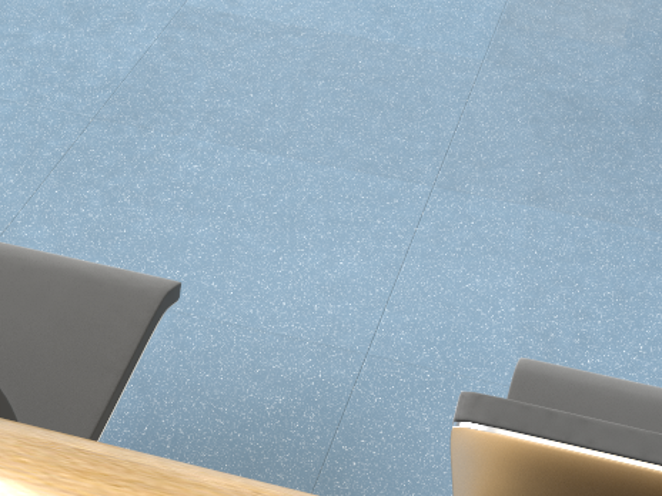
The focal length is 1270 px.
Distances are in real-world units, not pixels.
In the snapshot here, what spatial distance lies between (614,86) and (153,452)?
1399mm

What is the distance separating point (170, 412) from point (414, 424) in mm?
398

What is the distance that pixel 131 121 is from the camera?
269cm

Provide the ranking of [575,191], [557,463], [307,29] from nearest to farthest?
[557,463] → [575,191] → [307,29]

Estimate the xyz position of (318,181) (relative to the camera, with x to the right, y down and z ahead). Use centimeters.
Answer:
(-2, -13, 255)

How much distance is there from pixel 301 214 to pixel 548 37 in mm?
879

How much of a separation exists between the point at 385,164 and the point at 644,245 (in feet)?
1.81

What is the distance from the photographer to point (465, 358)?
2184 millimetres

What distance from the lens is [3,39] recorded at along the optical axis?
2925 millimetres

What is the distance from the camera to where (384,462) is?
2015 mm

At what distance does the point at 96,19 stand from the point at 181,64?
28 cm

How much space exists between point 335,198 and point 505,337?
1.59ft

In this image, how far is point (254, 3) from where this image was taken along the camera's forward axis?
3065 millimetres

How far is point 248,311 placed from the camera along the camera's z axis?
2268 mm

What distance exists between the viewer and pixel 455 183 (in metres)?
2.55

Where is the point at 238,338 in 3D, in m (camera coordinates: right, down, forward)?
(-0.16, 0.16, 2.22)

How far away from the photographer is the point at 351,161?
2599mm

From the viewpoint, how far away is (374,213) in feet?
8.13

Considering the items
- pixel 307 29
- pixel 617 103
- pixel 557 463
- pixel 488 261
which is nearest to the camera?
pixel 557 463

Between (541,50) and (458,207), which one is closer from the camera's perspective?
(458,207)

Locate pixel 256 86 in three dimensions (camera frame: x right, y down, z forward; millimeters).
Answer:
(-164, -358, 2800)

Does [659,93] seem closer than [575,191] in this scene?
No

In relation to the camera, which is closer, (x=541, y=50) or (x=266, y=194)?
(x=266, y=194)
